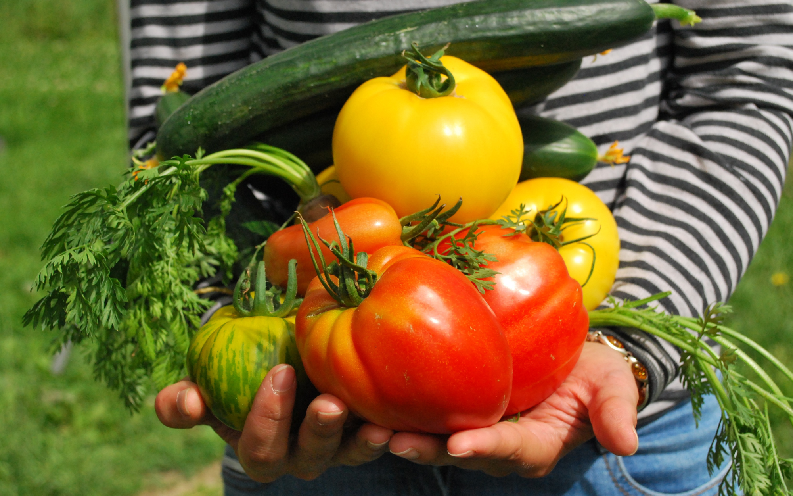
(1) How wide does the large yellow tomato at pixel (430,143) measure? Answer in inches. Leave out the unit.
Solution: 4.0
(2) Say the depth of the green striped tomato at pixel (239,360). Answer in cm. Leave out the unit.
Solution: 48.6
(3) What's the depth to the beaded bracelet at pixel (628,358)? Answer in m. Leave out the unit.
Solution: 0.562
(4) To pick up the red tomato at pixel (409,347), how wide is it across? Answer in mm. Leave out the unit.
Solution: 107
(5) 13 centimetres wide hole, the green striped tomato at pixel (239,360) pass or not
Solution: Yes
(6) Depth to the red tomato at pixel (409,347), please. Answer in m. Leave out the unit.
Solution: 0.446
